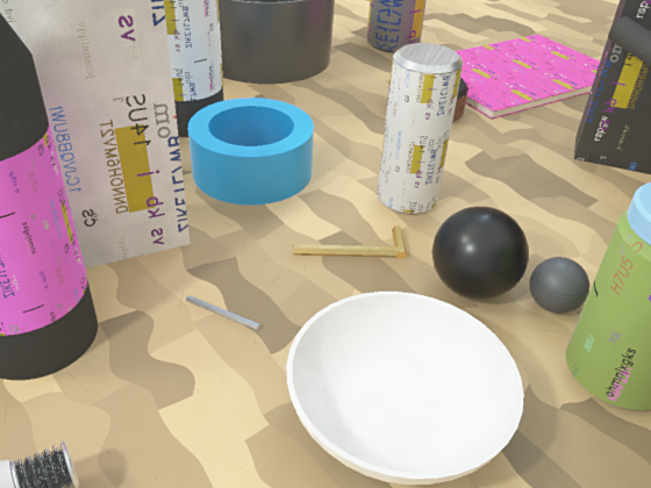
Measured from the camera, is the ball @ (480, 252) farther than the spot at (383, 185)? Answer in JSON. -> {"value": false}
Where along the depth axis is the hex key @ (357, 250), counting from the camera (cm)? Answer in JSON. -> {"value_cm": 48.7}
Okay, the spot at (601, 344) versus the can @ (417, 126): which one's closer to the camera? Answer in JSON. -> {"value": "spot at (601, 344)"}
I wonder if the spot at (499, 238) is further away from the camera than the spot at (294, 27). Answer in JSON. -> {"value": false}
